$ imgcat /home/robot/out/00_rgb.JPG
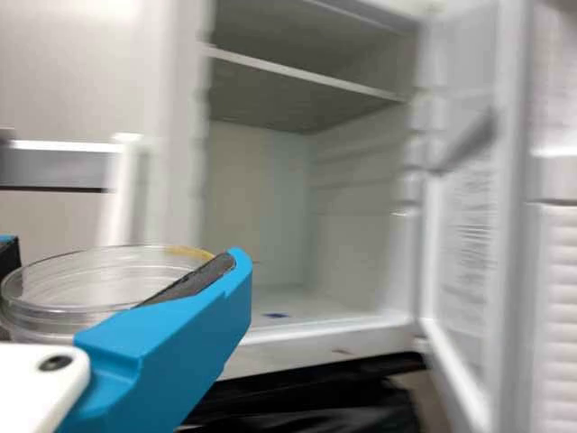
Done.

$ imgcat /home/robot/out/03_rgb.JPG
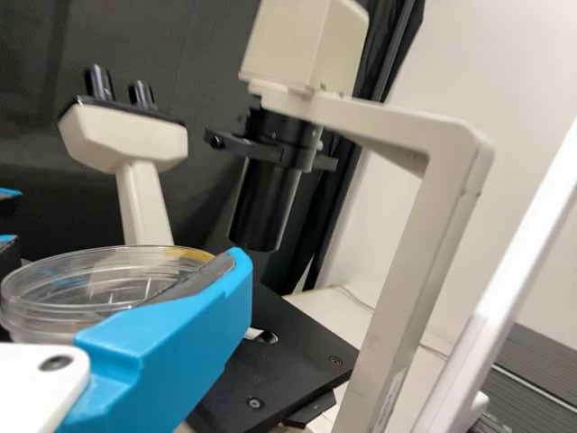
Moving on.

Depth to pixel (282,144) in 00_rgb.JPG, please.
685 mm.

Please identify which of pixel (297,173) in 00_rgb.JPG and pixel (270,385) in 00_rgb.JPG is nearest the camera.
Pixel (270,385) in 00_rgb.JPG.

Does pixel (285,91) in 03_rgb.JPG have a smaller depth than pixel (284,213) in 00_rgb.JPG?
Yes.

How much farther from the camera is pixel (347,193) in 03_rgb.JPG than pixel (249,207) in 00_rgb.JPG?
296 mm.

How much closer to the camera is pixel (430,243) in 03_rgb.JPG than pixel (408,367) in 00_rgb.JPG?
220 mm.

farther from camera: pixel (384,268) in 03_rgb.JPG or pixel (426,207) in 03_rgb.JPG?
Pixel (384,268) in 03_rgb.JPG.

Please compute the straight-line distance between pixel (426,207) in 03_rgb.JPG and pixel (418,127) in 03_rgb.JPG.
47 mm.

